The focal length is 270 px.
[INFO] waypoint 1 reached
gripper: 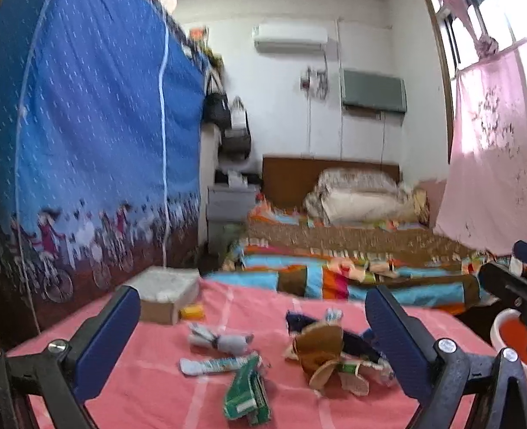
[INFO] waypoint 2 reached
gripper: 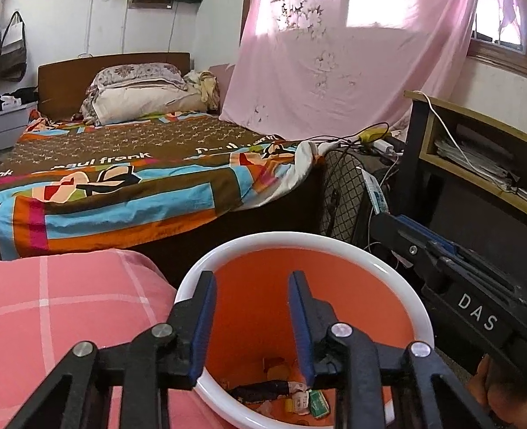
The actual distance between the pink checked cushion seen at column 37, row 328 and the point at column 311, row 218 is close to seventy-seven centimetres.
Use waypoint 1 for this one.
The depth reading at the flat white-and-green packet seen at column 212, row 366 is twenty-two centimetres.
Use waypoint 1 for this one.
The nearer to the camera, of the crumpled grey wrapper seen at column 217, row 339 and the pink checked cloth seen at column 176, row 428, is the pink checked cloth.
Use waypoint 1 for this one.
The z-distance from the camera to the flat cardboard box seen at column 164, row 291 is thirty-two centimetres.
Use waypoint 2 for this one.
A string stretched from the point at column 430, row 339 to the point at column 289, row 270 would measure twenty-one centimetres.
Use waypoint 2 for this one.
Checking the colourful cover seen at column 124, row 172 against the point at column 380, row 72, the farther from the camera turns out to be the point at column 380, row 72.
